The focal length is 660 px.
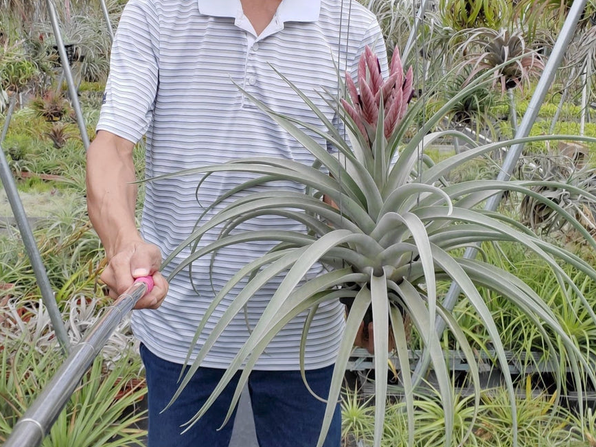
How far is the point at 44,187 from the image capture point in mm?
4145

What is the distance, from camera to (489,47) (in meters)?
2.55

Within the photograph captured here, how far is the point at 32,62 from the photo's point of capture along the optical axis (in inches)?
196

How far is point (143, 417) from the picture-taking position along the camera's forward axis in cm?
202

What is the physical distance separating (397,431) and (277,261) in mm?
1196

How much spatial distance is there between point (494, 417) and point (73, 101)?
1793 millimetres

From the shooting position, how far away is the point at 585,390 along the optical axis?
86.0 inches

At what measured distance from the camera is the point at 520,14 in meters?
2.65

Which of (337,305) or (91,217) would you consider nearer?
(91,217)

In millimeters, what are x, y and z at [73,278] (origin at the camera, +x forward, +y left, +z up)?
(2462, 854, -209)

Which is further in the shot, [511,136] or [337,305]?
[511,136]

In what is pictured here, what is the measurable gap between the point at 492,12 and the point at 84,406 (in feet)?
7.75

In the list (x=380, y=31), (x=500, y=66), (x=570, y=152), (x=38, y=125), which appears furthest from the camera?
(x=38, y=125)

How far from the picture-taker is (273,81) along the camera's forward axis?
1.01 meters

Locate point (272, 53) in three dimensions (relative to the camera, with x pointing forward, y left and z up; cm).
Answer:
(101, 4, 26)

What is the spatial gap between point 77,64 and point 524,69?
185 inches

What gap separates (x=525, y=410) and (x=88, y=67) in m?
5.52

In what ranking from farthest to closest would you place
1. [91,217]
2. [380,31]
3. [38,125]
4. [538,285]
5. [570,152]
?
1. [38,125]
2. [570,152]
3. [538,285]
4. [380,31]
5. [91,217]

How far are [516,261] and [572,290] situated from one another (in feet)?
0.69

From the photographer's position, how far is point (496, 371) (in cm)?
220

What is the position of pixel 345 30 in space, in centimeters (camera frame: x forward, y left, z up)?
(103, -7, 30)

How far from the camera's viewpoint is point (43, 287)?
5.08ft

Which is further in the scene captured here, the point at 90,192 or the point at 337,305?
the point at 337,305
